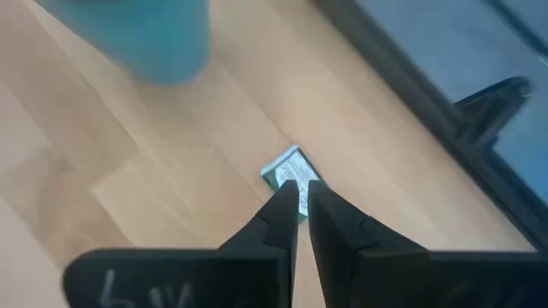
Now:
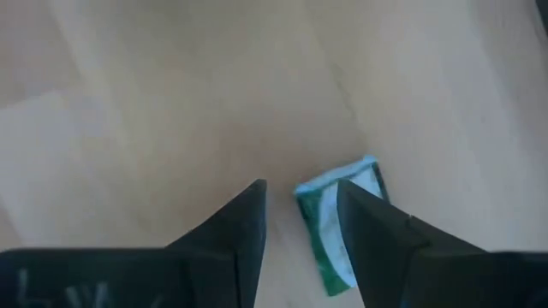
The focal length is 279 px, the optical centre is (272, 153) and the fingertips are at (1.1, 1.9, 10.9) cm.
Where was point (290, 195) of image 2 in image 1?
[259, 175]
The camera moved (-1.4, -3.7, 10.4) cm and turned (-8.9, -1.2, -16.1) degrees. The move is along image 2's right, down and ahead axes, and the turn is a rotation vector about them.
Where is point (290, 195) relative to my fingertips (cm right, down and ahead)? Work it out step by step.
Match in image 1: (259, 175)
Lens distortion: small
With the camera's turn undone = (259, 175) rotated by (8.9, 1.2, 16.1) degrees = (265, 128)
Shift in y = 128 − 195 = -67 px
Pixels from centre = 128 − 153 = -25 px
Depth = (focal length × move down − pixels from centre × move ahead) ÷ shift = (279 × (-3.7) − (-25) × 10.4) ÷ (-67) = (-1032.3 − (-260)) ÷ (-67) = -772.3 ÷ (-67) = 11.5 cm
Right of the camera = (x − centre x) × depth ÷ focal length = (290 − 272) × 11.5 ÷ 279 = 0.7 cm
Down from the camera = (y − centre y) × depth ÷ focal length = (195 − 153) × 11.5 ÷ 279 = 1.7 cm
Offset = (right, down, depth) − fingertips = (0.7, 1.7, 11.5) − (1.1, 1.9, 10.9) = (-0.4, -0.2, 0.6) cm
Between the fingers? maybe
